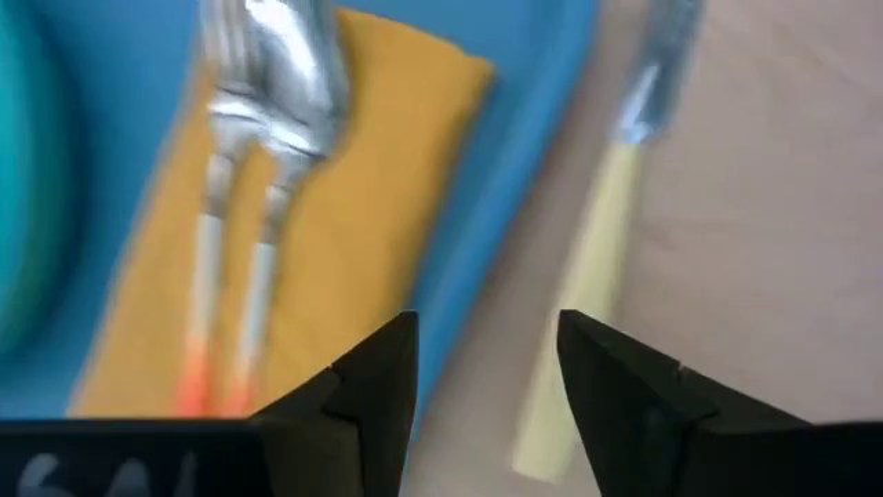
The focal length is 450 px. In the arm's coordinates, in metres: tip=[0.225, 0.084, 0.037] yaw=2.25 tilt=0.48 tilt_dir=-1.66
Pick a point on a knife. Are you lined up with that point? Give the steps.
Knife: at (595, 262)
Where the gripper would land: (523, 303)
Error right in the picture ≈ 0.023 m
Error up in the picture ≈ 0.015 m
Picture right, in the arm's axes = (cos(yaw), sin(yaw)) = (cos(2.25), sin(2.25)) = (-0.628, 0.778)
Picture up, in the arm's axes = (-sin(yaw), cos(yaw)) = (-0.778, -0.628)
Move = error right * picture right + error up * picture up = 0.023 * (-0.628, 0.778) + 0.015 * (-0.778, -0.628) = (-0.026, 0.008) m
Target = tip + move = (0.225, 0.084) + (-0.026, 0.008) = (0.199, 0.092) m
Length of the move = sqrt((-0.026)^2 + 0.008^2) = 0.027 m
Lined up (within 0.02 m)? 0.027 >= 0.02, so no
